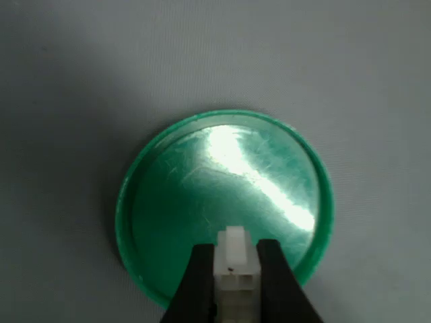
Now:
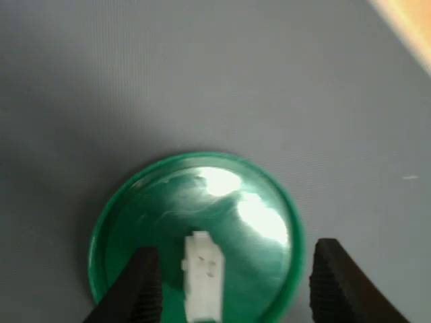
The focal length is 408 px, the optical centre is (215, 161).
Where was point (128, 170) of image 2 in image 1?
[161, 122]
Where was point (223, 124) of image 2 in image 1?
[260, 82]
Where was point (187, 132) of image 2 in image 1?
[223, 88]
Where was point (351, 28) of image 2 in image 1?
out of view
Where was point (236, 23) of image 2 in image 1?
out of view
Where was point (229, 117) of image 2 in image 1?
[267, 75]
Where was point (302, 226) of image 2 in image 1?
[330, 192]
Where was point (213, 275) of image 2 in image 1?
moved
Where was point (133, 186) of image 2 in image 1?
[165, 139]
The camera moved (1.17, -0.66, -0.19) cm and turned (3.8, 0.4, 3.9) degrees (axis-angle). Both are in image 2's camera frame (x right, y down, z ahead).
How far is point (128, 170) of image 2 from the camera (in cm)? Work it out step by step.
Same point in image 1: (161, 122)
Lens distortion: small
With the camera's turn undone = (161, 122) rotated by (-3.8, -0.4, -3.9) degrees = (157, 153)
Parallax in x = 157 - 128 = 29 px
Pixels from centre = 157 - 215 = -58 px
Depth = (focal length × move right - pixels from centre × move ahead) / parallax = (408 × 1.17 - (-58) × (-0.19)) / 29 = (477.36 - 11.02) / 29 = 466.34 / 29 = 16.1 cm
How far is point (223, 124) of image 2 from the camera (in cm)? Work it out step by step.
Same point in image 1: (260, 82)
Lens distortion: small
With the camera's turn undone = (260, 82) rotated by (-3.8, -0.4, -3.9) degrees = (252, 107)
Parallax in x = 252 - 223 = 29 px
Pixels from centre = 252 - 215 = 37 px
Depth = (focal length × move right - pixels from centre × move ahead) / parallax = (408 × 1.17 - 37 × (-0.19)) / 29 = (477.36 - (-7.03)) / 29 = 484.39 / 29 = 16.7 cm
